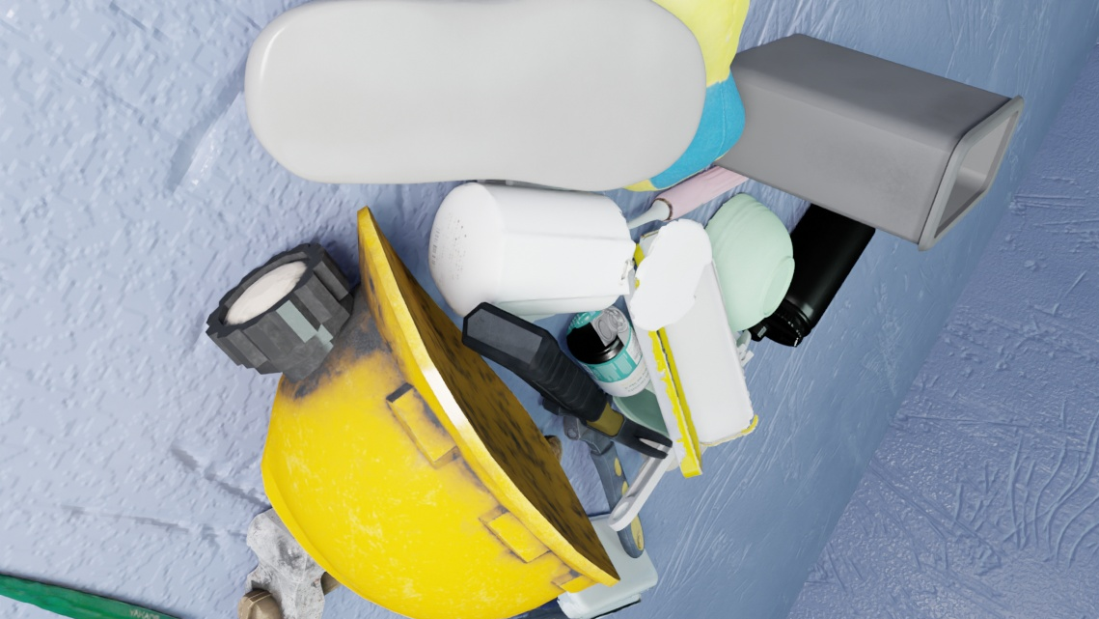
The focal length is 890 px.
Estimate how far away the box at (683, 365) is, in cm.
77.3
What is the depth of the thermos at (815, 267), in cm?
107.9
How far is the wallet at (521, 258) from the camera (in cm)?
60.8
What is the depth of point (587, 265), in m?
0.492
